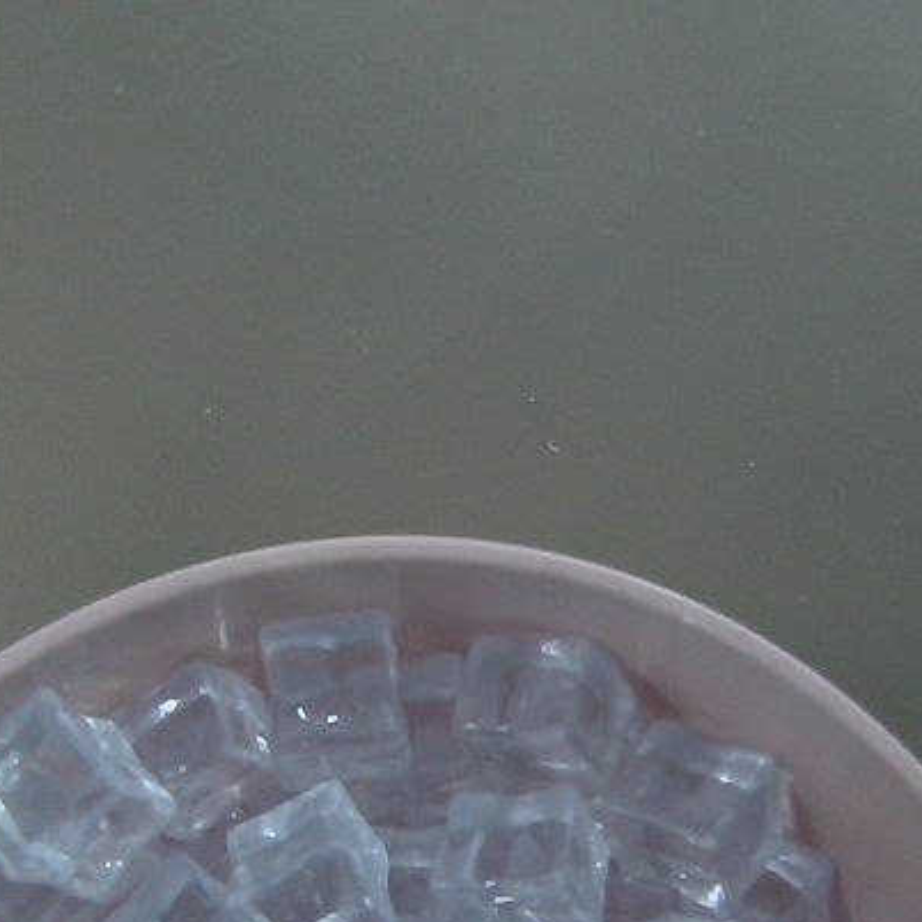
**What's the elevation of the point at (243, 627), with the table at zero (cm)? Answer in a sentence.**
The point at (243, 627) is 7.9 cm above the table.

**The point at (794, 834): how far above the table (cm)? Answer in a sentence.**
Relative to the table, the height of the point at (794, 834) is 7.0 cm.

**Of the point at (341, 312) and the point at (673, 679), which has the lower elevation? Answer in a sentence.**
The one that's lower is the point at (341, 312).

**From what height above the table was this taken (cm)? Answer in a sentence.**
The camera is 24.8 cm above the table.

